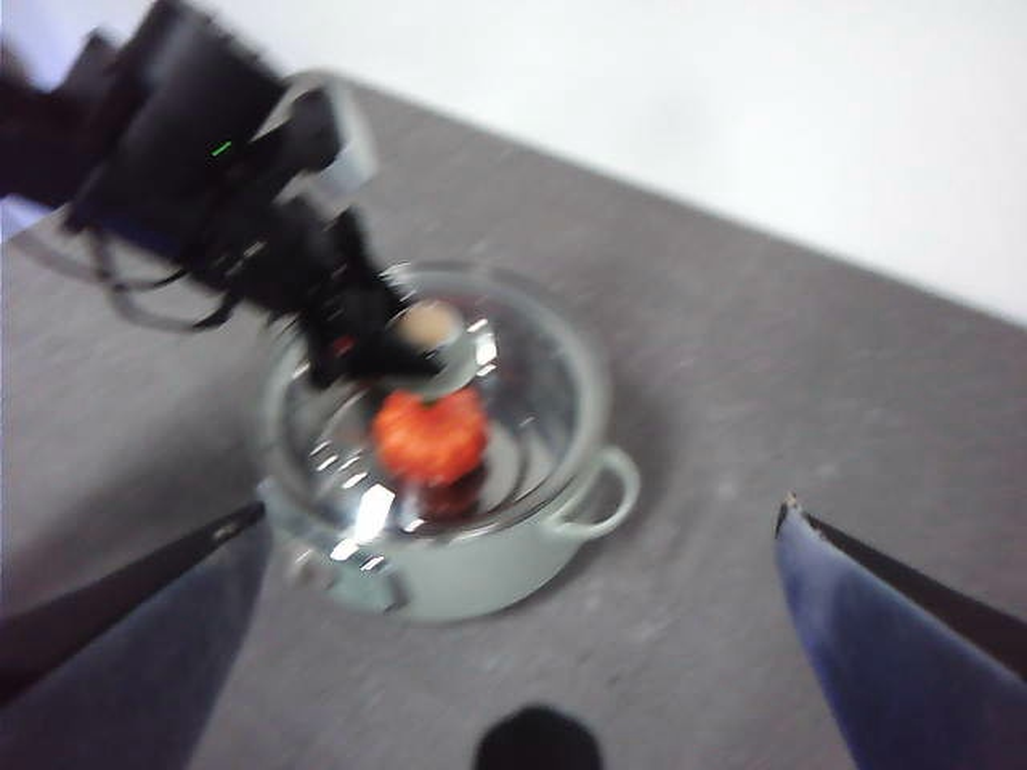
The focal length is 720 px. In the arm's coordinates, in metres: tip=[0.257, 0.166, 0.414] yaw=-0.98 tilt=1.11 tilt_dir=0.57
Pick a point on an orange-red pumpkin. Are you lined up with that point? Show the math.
Orange-red pumpkin: pixel (430, 437)
Going straight down, the gripper lands: below the picture
Error right in the picture: about -0.050 m
Error up in the picture: about 0.238 m
Picture right, in the arm's axes = (cos(yaw), sin(yaw)) = (cos(-0.98), sin(-0.98)) = (0.557, -0.830)
Picture up, in the arm's axes = (-sin(yaw), cos(yaw)) = (0.830, 0.557)
Move = error right * picture right + error up * picture up = -0.050 * (0.557, -0.830) + 0.238 * (0.830, 0.557) = (0.170, 0.174) m
Target = tip + move = (0.257, 0.166) + (0.170, 0.174) = (0.427, 0.340) m
Distance to move = sqrt(0.170^2 + 0.174^2) = 0.243 m
Lined up (within 0.02 m)? 0.243 >= 0.02, so no
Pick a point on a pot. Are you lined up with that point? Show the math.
Pot: pixel (466, 586)
Going straight down, the gripper lands: below the picture
Error right in the picture: about -0.018 m
Error up in the picture: about 0.141 m
Picture right, in the arm's axes = (cos(yaw), sin(yaw)) = (cos(-0.98), sin(-0.98)) = (0.557, -0.830)
Picture up, in the arm's axes = (-sin(yaw), cos(yaw)) = (0.830, 0.557)
Move = error right * picture right + error up * picture up = -0.018 * (0.557, -0.830) + 0.141 * (0.830, 0.557) = (0.107, 0.093) m
Target = tip + move = (0.257, 0.166) + (0.107, 0.093) = (0.364, 0.259) m
Distance to move = sqrt(0.107^2 + 0.093^2) = 0.142 m
Lined up (within 0.02 m)? 0.142 >= 0.02, so no
